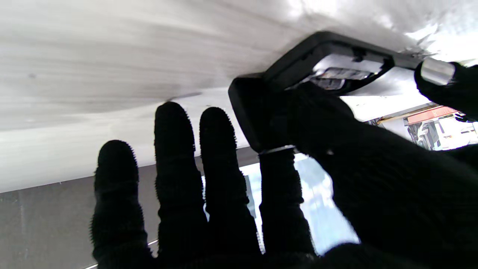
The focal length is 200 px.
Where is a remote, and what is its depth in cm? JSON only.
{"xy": [317, 60], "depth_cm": 7.5}
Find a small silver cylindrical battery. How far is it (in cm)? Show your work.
Location: (435, 70)
Opposite edges: (434, 84), (440, 60)
Size in pixels = √((440 − 434)² + (84 − 60)²) = 25 px
Real size ≈ 1.2 cm
Depth = focal length × real size / size in pixels = 200 × 1.2 / 25 = 9.6 cm
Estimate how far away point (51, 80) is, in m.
0.061
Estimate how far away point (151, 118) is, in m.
0.120
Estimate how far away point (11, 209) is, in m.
0.293
